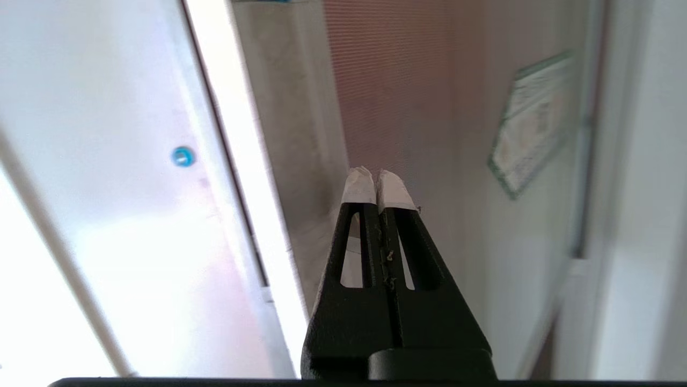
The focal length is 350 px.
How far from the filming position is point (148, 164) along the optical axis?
87.9 centimetres

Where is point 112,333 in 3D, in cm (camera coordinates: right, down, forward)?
(-77.5, 45.7, 113.5)

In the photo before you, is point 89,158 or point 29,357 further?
point 29,357

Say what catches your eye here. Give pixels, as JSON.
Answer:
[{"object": "green-bordered sticker", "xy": [532, 124]}]

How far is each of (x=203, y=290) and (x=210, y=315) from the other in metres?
0.09

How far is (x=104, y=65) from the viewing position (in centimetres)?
78.6

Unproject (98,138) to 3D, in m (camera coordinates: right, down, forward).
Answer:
(-0.622, -0.137, 0.861)

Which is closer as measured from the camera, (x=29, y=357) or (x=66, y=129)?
(x=66, y=129)

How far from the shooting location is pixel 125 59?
30.63 inches

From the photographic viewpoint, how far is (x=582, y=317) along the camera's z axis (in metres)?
0.67

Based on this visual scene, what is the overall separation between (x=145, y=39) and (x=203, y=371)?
39.98 inches

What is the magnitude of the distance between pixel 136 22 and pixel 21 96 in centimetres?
36.6

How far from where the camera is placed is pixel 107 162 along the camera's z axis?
885mm

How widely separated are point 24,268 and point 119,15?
0.81m

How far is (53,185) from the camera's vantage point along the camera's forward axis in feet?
3.04

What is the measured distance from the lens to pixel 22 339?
114.4cm

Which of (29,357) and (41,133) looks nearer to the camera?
(41,133)

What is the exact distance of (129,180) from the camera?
901 millimetres
